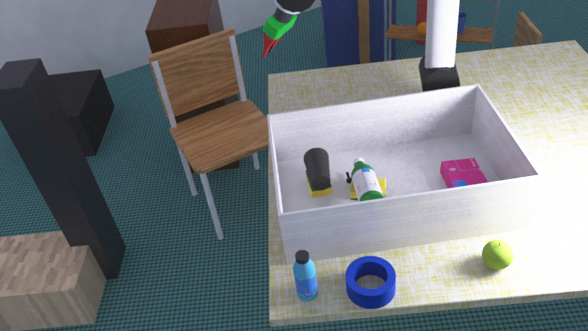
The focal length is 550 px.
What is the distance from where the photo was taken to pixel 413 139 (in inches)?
63.87

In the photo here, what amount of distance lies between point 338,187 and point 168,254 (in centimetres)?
141.6

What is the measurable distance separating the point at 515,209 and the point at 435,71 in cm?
48.5

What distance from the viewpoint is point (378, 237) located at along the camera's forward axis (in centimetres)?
129.3

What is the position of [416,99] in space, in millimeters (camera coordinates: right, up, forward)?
(344, 185, 1531)

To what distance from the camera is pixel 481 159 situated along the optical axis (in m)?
1.536

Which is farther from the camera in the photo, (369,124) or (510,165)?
(369,124)

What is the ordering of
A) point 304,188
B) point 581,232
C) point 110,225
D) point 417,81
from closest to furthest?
point 581,232, point 304,188, point 417,81, point 110,225

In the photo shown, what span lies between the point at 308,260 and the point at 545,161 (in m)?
0.776

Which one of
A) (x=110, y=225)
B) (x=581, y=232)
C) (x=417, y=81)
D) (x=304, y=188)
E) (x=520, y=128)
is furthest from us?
(x=110, y=225)

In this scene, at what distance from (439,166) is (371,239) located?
0.368 metres

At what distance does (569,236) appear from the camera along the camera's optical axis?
1.300 m

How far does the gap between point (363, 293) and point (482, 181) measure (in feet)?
1.557

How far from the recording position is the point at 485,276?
123.8 cm

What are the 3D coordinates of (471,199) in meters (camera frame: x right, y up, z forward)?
(0.405, -0.077, 1.243)

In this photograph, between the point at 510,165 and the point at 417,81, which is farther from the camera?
the point at 417,81

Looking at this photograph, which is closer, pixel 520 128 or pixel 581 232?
pixel 581 232

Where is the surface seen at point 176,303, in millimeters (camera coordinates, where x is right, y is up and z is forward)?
(-522, -616, 2430)

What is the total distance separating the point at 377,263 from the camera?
124.0 centimetres

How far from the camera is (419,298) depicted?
1211 mm

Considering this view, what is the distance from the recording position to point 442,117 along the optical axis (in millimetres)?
1580

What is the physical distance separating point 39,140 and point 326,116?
116.0 cm

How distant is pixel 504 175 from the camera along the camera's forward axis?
142.6 centimetres
